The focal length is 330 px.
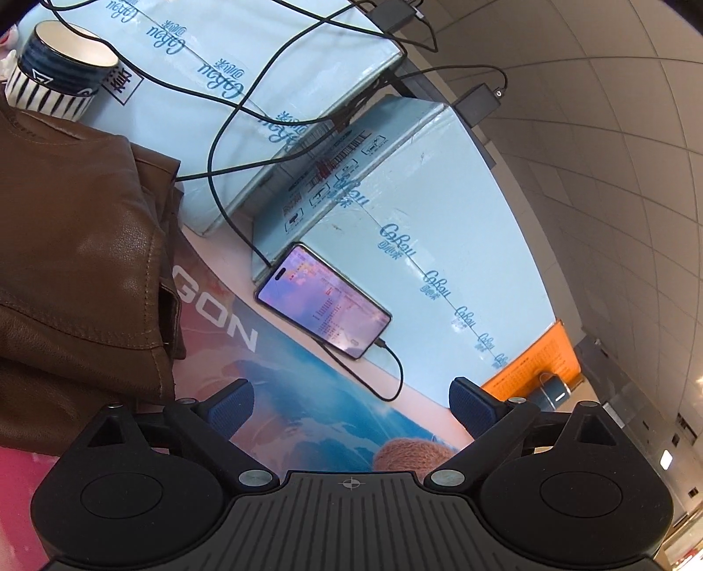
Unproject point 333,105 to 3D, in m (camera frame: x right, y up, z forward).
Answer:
(-0.018, 0.181, 0.262)

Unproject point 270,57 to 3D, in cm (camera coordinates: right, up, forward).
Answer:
(-7.5, 22.3, 23.2)

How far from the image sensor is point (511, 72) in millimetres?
2119

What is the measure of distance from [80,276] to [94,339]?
0.118 feet

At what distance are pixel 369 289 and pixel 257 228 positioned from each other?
18.2 cm

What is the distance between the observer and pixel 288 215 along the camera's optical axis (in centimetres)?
36.4

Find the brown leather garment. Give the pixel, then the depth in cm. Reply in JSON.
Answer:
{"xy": [79, 264], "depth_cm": 10.6}

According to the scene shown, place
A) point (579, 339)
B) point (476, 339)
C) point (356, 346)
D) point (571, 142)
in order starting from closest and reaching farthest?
point (356, 346) < point (476, 339) < point (571, 142) < point (579, 339)

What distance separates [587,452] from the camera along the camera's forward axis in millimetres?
59

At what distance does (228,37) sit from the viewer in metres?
0.215

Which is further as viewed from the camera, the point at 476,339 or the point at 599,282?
the point at 599,282

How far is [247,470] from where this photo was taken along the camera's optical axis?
2.49 inches

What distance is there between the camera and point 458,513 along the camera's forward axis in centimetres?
4.9

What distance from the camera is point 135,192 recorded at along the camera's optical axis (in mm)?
143

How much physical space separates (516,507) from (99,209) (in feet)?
0.636

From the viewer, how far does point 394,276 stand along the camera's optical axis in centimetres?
37.1

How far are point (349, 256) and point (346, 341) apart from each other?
10.2 cm

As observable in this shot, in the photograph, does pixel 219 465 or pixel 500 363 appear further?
pixel 500 363
